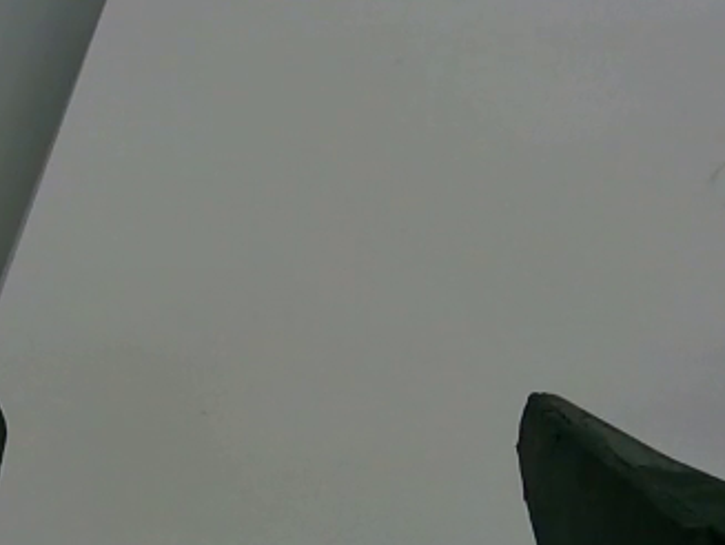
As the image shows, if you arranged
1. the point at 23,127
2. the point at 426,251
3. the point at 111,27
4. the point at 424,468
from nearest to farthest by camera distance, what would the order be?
the point at 424,468 → the point at 426,251 → the point at 111,27 → the point at 23,127

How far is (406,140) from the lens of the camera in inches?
17.40

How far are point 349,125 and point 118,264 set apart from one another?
0.14 meters

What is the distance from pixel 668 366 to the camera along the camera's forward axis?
0.36m

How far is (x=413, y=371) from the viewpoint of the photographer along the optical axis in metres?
0.37

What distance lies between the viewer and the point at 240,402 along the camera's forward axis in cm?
37.7

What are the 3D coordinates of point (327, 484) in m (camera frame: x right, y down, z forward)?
(-0.015, 0.087, 0.351)

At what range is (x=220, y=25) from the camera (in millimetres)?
513

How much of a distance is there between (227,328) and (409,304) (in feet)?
0.28

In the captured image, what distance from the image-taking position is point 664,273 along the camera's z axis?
38.0 cm

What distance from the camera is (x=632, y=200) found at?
402mm

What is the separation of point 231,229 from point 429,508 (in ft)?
0.56

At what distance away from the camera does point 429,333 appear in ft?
1.25

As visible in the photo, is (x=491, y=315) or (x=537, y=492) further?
(x=491, y=315)

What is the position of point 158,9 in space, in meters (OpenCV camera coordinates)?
(-0.126, -0.161, 0.530)

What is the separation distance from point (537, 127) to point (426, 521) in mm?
202

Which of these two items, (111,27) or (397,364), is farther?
(111,27)

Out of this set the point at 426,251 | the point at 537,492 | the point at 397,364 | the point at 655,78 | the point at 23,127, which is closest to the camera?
the point at 537,492

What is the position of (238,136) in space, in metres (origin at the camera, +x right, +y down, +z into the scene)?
(-0.067, -0.072, 0.463)

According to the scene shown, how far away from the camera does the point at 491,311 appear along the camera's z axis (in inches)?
15.06

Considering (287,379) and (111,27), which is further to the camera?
(111,27)

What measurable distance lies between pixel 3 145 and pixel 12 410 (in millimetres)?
253

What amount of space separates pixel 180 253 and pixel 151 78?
0.423 feet
